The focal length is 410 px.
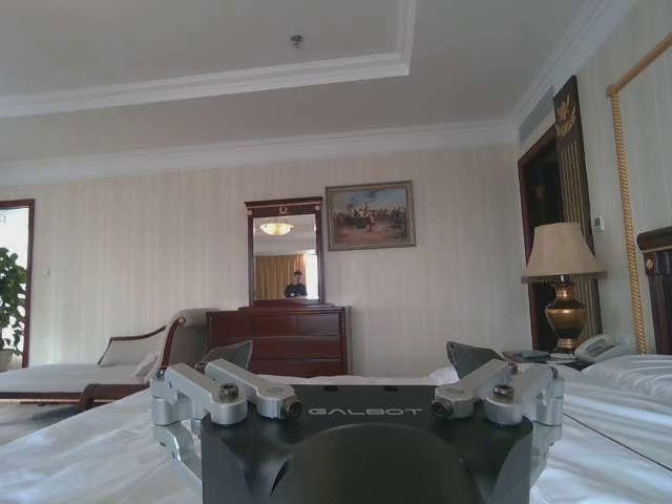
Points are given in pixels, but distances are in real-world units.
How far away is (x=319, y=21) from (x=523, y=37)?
4.133ft

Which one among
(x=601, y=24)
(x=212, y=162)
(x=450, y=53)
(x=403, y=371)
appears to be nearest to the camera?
(x=601, y=24)

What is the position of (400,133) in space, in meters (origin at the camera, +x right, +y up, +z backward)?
(0.640, 1.128, -3.836)

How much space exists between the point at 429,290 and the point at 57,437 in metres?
3.068

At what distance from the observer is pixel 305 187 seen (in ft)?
12.799

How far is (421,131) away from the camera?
3.807 meters

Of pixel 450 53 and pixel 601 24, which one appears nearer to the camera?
pixel 601 24

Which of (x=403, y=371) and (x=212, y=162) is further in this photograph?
(x=212, y=162)

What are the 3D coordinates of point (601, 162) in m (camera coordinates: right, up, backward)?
(1.498, 0.516, -2.274)

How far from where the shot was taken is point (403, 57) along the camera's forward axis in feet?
9.110

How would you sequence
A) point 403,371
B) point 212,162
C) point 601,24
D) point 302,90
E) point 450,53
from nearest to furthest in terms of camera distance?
point 601,24, point 450,53, point 302,90, point 403,371, point 212,162

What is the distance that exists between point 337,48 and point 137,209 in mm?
2574

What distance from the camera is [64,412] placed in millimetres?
3565

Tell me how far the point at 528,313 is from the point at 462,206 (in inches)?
42.88

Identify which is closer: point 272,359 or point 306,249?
point 272,359

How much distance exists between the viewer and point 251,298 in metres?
3.799

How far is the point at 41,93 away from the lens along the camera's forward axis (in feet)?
10.257

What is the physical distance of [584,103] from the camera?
2.435 meters

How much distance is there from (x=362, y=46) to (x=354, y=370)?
2.585 metres

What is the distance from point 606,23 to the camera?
2162 millimetres

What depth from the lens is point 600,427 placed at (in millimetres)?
785

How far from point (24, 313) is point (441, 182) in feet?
14.243

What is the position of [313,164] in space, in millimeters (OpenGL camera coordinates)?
(-175, 859, -3913)
